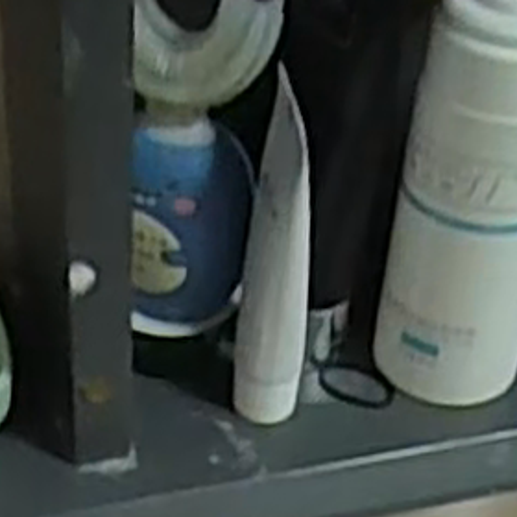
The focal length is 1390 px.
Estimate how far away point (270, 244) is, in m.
0.392
